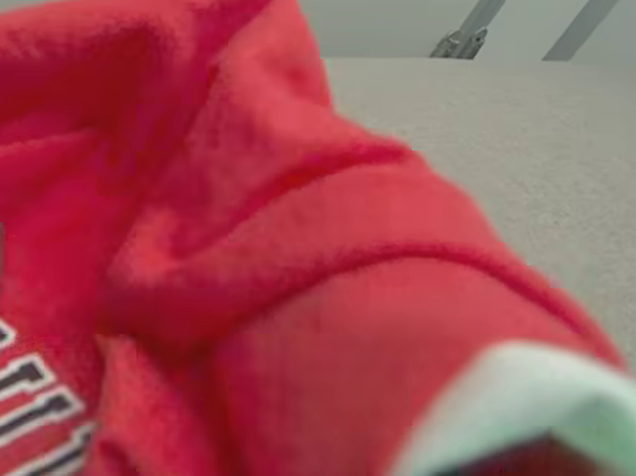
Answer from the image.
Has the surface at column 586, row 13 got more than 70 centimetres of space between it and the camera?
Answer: Yes.
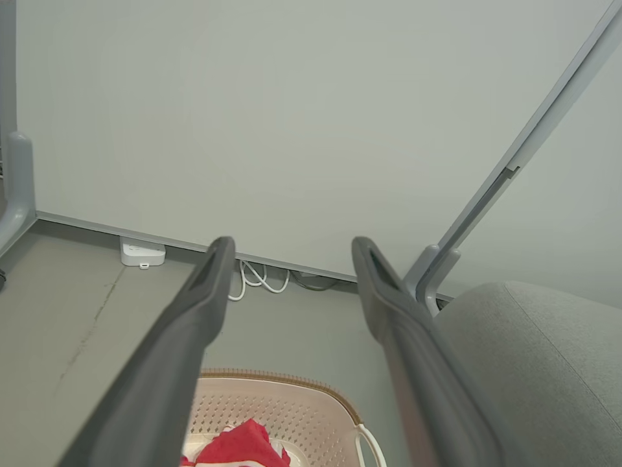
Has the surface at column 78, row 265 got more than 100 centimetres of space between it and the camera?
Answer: No.
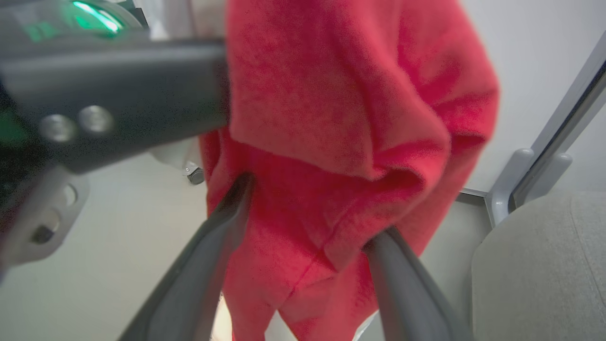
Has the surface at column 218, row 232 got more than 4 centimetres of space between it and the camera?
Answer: Yes.
